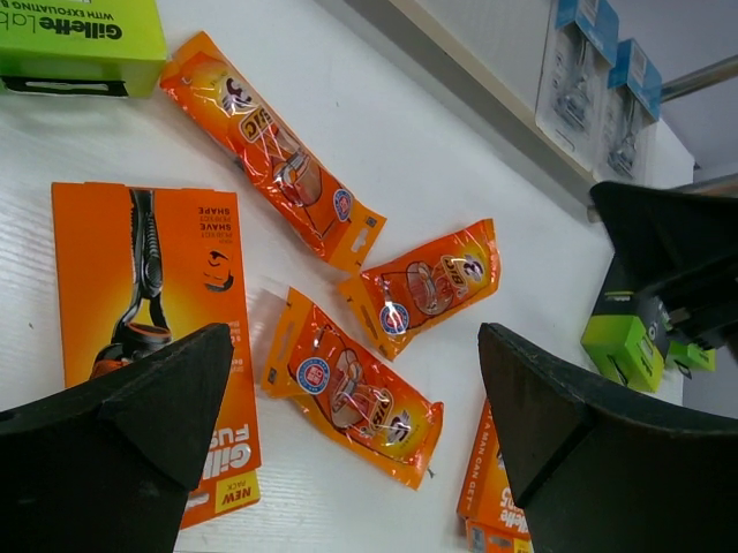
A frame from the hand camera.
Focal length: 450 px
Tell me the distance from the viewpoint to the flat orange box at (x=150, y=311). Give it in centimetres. ~25.1 cm.
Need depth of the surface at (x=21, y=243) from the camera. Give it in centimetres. ~23.9 cm.
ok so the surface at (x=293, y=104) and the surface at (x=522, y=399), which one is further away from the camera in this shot The surface at (x=293, y=104).
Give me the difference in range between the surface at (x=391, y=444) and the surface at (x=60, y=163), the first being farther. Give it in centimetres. ~10.6 cm.
